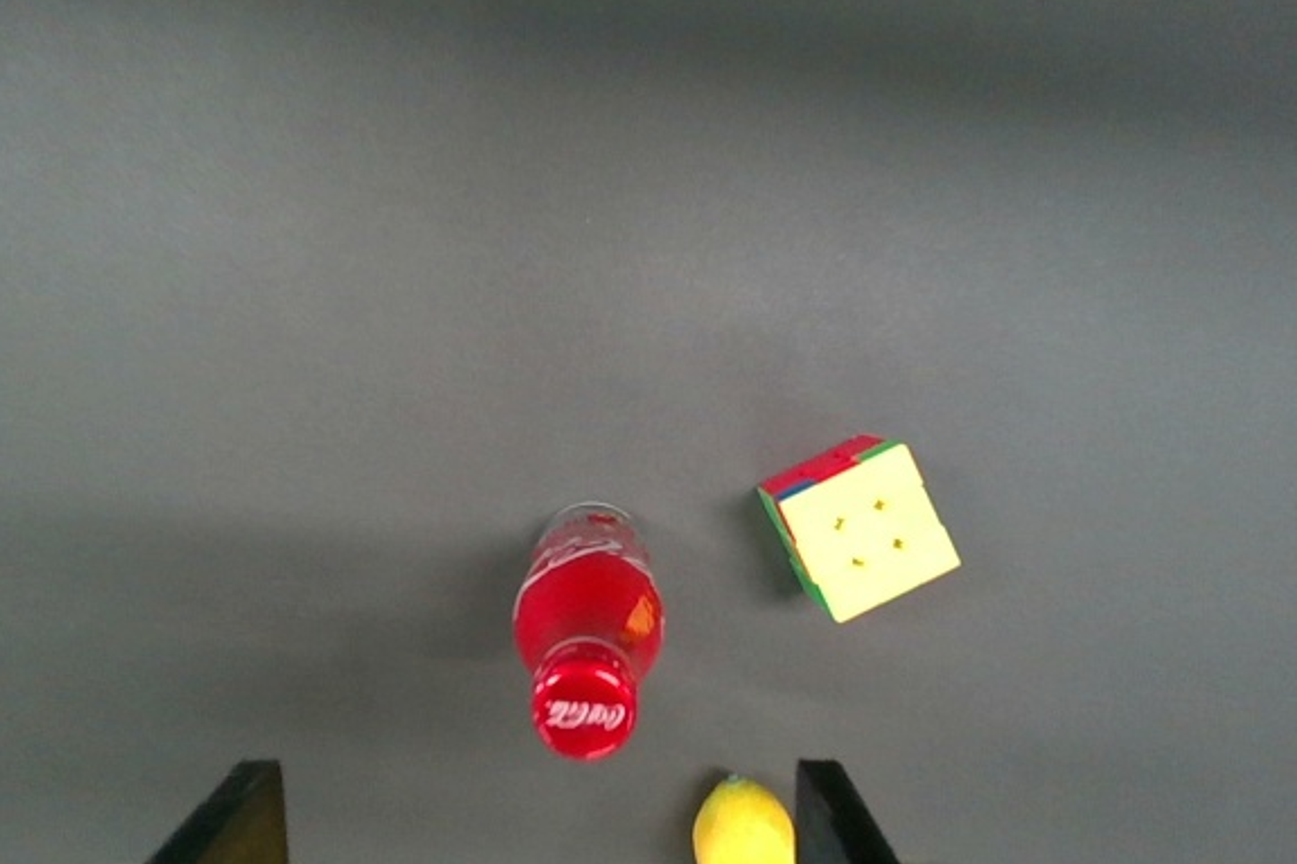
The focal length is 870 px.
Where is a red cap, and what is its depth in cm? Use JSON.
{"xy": [583, 707], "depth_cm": 23.0}
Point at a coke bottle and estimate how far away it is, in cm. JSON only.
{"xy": [587, 605], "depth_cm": 27.2}
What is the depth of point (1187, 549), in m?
0.410
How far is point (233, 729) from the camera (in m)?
0.423
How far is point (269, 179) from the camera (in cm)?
39.1
